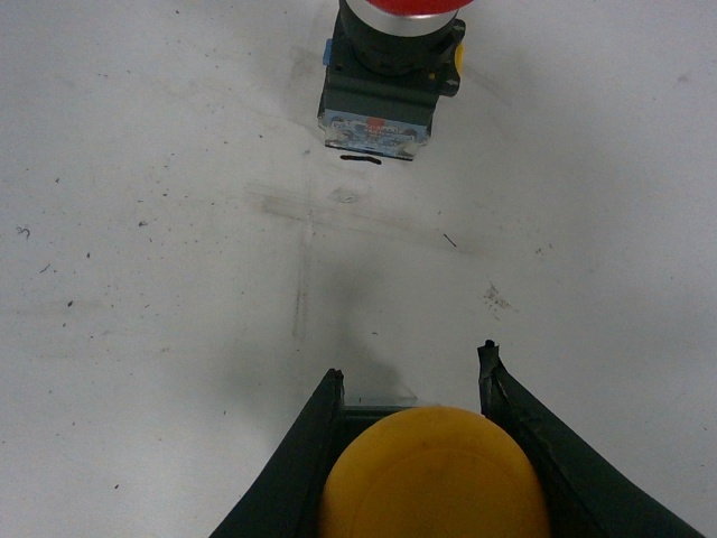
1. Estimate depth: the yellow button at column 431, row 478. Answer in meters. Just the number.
0.067
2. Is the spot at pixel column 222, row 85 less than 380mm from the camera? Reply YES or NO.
YES.
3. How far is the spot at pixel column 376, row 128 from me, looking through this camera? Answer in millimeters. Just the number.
140
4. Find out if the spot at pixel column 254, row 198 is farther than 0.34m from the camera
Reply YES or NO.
NO.
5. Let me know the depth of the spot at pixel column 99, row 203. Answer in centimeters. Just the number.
14.8
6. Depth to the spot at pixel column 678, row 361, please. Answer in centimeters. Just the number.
15.4
